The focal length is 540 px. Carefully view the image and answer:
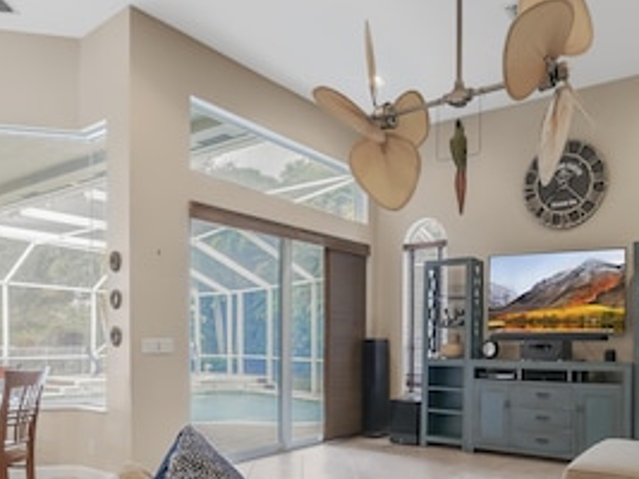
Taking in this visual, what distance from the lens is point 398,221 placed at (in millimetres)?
6236

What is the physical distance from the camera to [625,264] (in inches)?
172

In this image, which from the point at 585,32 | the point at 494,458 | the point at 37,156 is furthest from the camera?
the point at 37,156

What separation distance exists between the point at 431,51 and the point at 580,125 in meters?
1.56

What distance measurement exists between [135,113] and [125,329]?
1566 mm

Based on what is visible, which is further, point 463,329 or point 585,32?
point 463,329

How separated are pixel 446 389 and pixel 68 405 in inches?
130

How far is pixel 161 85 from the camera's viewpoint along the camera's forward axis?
4.76 metres

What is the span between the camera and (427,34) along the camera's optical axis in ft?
14.6

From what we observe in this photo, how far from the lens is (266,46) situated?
16.3 feet

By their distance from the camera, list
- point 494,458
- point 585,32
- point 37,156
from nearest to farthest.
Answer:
point 585,32, point 494,458, point 37,156

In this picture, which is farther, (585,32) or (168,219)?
(168,219)

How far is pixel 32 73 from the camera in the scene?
5.28 metres

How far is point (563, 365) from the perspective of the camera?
4.35 meters

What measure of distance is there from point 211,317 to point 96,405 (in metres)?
1.15

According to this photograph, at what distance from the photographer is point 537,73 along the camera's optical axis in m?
2.20

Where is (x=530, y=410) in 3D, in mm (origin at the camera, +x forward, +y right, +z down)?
(4455, 1932, 1560)

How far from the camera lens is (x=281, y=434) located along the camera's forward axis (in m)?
5.36

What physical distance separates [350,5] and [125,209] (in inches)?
85.8

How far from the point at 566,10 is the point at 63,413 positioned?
4694 millimetres

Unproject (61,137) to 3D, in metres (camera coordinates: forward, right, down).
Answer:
(5.31, -1.97, -0.73)

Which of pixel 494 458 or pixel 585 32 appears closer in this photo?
pixel 585 32

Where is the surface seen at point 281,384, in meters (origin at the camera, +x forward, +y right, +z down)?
(5.47, -0.32, 1.48)
